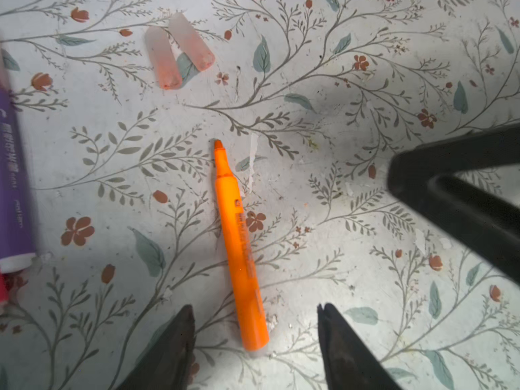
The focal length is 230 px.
**If the purple pen near (x=5, y=186) and the orange pen near (x=250, y=313) traded places in a tray, with the purple pen near (x=5, y=186) moving to where the orange pen near (x=250, y=313) is, which way in the image would the purple pen near (x=5, y=186) move, right or left?**
right

**If this photo is mirrored horizontally, which side of the purple pen near (x=5, y=186) will the orange pen near (x=250, y=313) be on, left or right?**
left

**If the photo were flipped upside down, which of the purple pen near (x=5, y=186) or the orange pen near (x=250, y=313) would end up nearer the bottom edge?**
the purple pen

